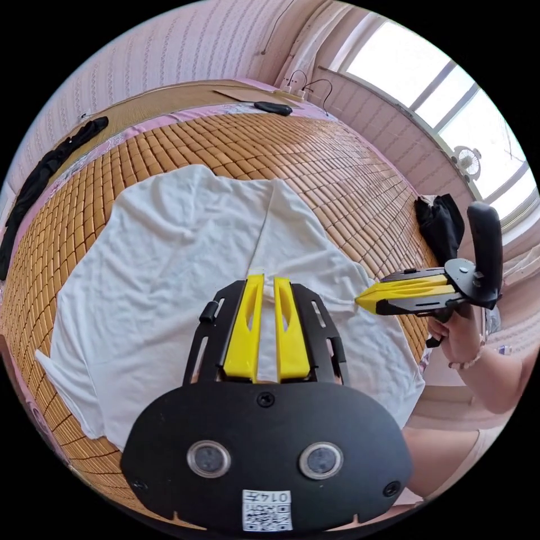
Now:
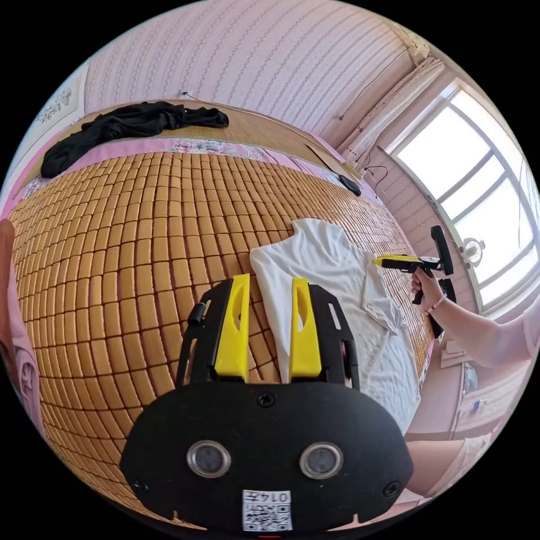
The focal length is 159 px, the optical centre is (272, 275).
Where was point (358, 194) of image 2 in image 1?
[285, 113]
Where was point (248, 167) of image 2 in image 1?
[95, 167]
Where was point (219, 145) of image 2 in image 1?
[82, 160]
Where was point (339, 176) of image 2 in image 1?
[254, 104]
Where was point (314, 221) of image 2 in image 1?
[141, 185]
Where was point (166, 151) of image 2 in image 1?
out of view
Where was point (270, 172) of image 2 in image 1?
[118, 154]
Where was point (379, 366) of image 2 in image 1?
hidden
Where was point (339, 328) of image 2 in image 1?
on the gripper
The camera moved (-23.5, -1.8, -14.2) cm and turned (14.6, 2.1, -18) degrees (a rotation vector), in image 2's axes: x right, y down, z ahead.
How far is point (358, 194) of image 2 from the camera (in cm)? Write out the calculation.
Same point in image 1: (285, 113)
Lens distortion: too large to triangulate
Depth by eye ≈ 65.3 cm
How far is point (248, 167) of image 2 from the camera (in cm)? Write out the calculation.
Same point in image 1: (95, 167)
Lens distortion: too large to triangulate
Depth by eye ≈ 34.0 cm
